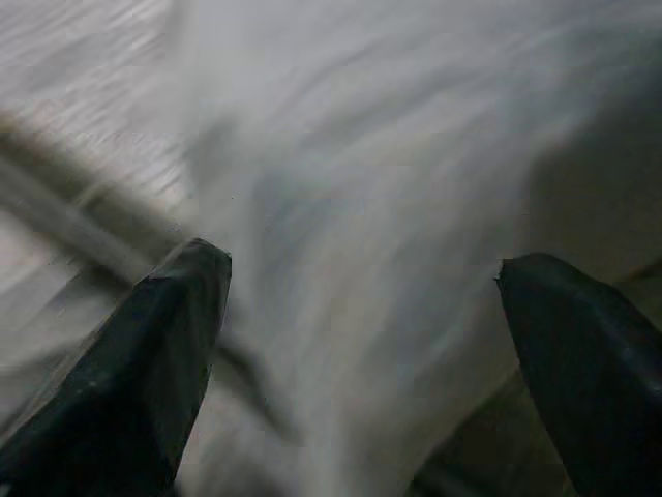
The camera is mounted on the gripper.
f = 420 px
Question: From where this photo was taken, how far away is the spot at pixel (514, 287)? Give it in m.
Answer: 0.094 m

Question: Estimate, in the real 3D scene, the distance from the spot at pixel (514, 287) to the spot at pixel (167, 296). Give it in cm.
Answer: 7.2 cm

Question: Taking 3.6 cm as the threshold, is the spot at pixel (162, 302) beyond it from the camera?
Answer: yes

